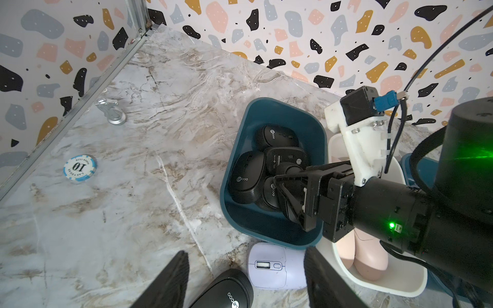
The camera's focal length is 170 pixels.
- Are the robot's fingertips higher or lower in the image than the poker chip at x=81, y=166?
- The robot's fingertips are lower in the image.
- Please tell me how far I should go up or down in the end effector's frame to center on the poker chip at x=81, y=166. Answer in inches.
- In the gripper's frame, the vertical correction needed to align with the poker chip at x=81, y=166 is 1.7 in down.
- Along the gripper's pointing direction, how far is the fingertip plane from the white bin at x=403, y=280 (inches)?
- The white bin at x=403, y=280: 4.0 in.
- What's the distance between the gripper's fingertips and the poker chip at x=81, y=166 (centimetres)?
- Looks like 31.5 cm.
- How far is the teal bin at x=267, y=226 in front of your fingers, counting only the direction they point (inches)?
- Approx. 6.1 in.
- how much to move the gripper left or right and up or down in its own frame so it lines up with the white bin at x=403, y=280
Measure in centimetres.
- The in-plane displacement from the gripper axis to the white bin at x=403, y=280 amounts to 25.4 cm to the right and 19.5 cm down.
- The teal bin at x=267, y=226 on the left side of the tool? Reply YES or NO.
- NO
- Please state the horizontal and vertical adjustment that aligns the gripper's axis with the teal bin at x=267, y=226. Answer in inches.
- Aligning the claw with the teal bin at x=267, y=226 in the tool frame takes 1.6 in to the right and 5.5 in down.
